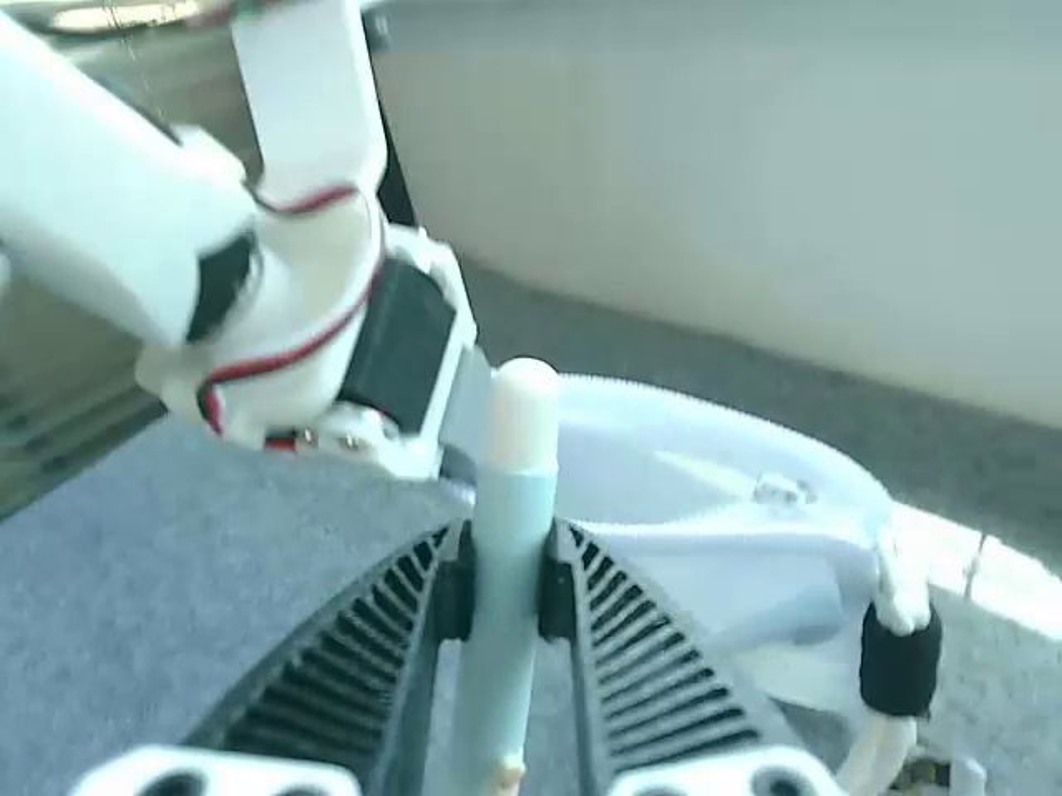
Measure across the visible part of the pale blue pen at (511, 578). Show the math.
Real size ~ 1.1 cm
Endpoints: (475, 575), (540, 582)
Size in pixels = sqrt((540 - 475)**2 + (582 - 575)**2) = 65 px
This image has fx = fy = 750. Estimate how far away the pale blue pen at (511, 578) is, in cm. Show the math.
Depth = focal length * real size / size in pixels = 750 * 1.1 / 65 = 12.7 cm
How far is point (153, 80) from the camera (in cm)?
60.1
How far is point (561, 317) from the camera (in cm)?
65.7
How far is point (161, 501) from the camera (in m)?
0.56
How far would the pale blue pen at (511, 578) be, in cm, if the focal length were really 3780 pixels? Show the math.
Depth = focal length * real size / size in pixels = 3780 * 1.1 / 65 = 64.0 cm
